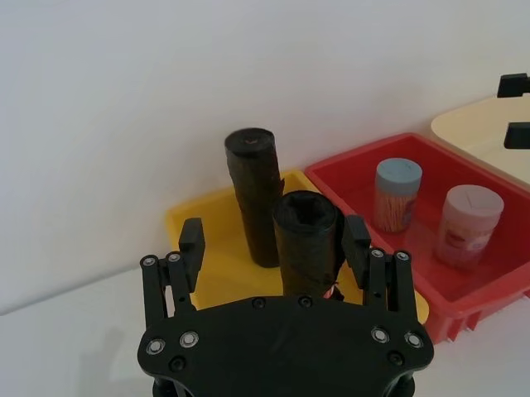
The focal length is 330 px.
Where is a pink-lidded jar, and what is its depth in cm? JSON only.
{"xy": [474, 207], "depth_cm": 31.6}
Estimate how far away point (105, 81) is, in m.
0.279
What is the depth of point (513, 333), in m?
0.306
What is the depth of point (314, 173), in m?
0.427
